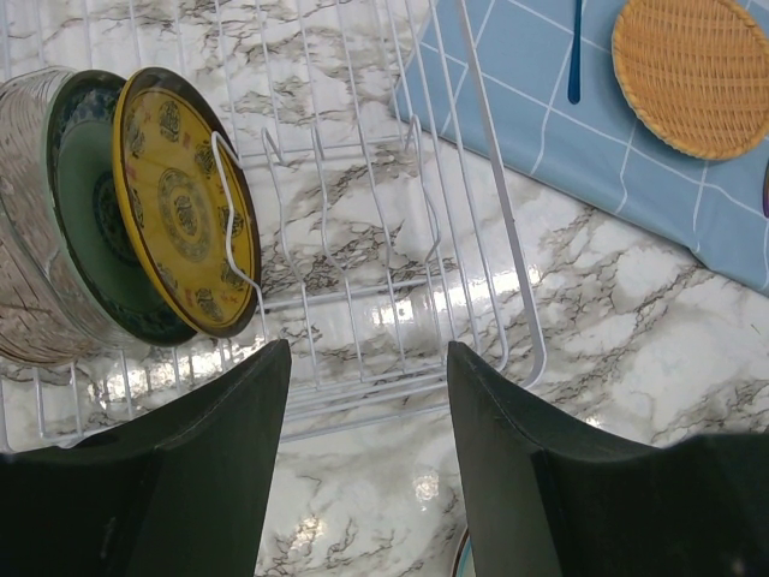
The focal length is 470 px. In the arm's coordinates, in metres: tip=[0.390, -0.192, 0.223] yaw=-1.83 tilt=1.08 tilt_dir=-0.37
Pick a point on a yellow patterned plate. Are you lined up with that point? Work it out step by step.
Yellow patterned plate: at (172, 198)
Going straight down, the gripper lands at: (320, 372)
Error right in the image ≈ -0.091 m
Error up in the image ≈ 0.092 m
Image right, in the arm's axes = (cos(yaw), sin(yaw)) = (cos(-1.83), sin(-1.83)) = (-0.256, -0.967)
Image up, in the arm's axes = (-sin(yaw), cos(yaw)) = (0.967, -0.256)
Move = error right · image right + error up · image up = -0.091 · (-0.256, -0.967) + 0.092 · (0.967, -0.256) = (0.112, 0.064) m
Target = tip + move = (0.390, -0.192) + (0.112, 0.064) = (0.502, -0.128) m
Distance to move = √(0.112² + 0.064²) = 0.129 m
Lined up (within 0.02 m)? 0.129 ≥ 0.02, so no
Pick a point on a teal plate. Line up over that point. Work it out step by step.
Teal plate: at (81, 113)
Going straight down, the gripper lands at: (320, 372)
Error right in the image ≈ -0.131 m
Error up in the image ≈ 0.123 m
Image right, in the arm's axes = (cos(yaw), sin(yaw)) = (cos(-1.83), sin(-1.83)) = (-0.256, -0.967)
Image up, in the arm's axes = (-sin(yaw), cos(yaw)) = (0.967, -0.256)
Move = error right · image right + error up · image up = -0.131 · (-0.256, -0.967) + 0.123 · (0.967, -0.256) = (0.152, 0.095) m
Target = tip + move = (0.390, -0.192) + (0.152, 0.095) = (0.542, -0.097) m
Distance to move = √(0.152² + 0.095²) = 0.179 m
Already lined up (within 0.02 m)? 0.179 ≥ 0.02, so no
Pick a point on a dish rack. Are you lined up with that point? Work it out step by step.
Dish rack: at (388, 259)
Going straight down, the gripper lands at: (320, 372)
Error right in the image ≈ 0.047 m
Error up in the image ≈ 0.084 m
Image right, in the arm's axes = (cos(yaw), sin(yaw)) = (cos(-1.83), sin(-1.83)) = (-0.256, -0.967)
Image up, in the arm's axes = (-sin(yaw), cos(yaw)) = (0.967, -0.256)
Move = error right · image right + error up · image up = 0.047 · (-0.256, -0.967) + 0.084 · (0.967, -0.256) = (0.069, -0.067) m
Target = tip + move = (0.390, -0.192) + (0.069, -0.067) = (0.459, -0.259) m
Distance to move = √(0.069² + (-0.067)²) = 0.096 m
Lined up (within 0.02 m)? 0.096 ≥ 0.02, so no
